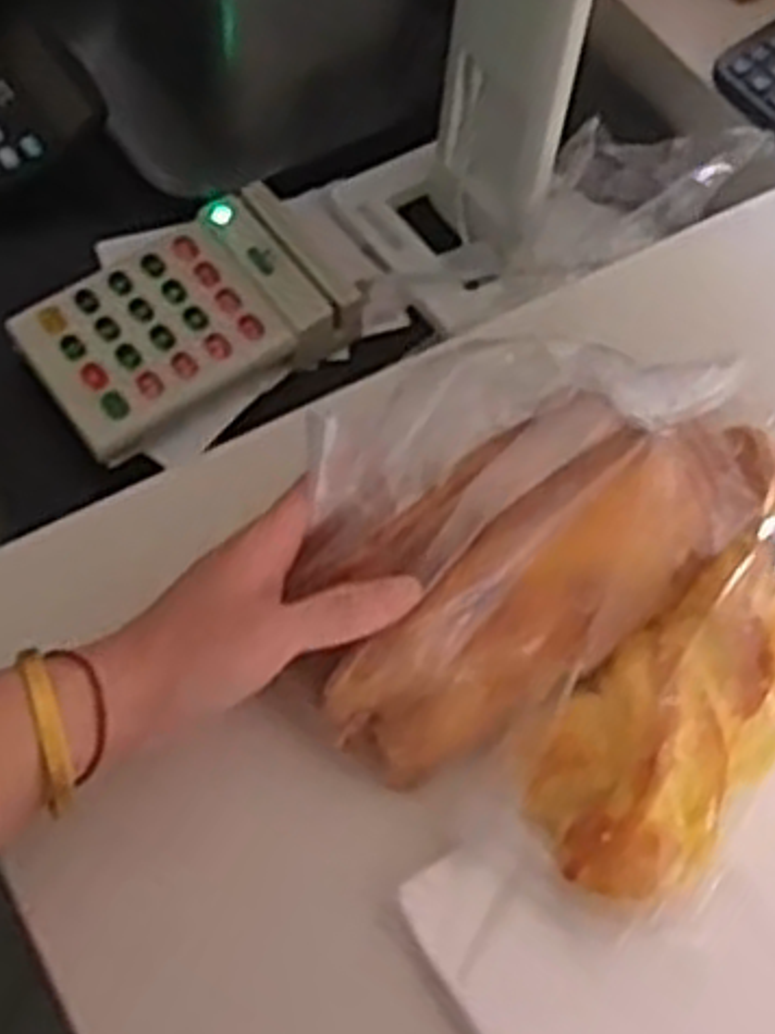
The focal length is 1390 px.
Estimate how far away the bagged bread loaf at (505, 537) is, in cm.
53.5
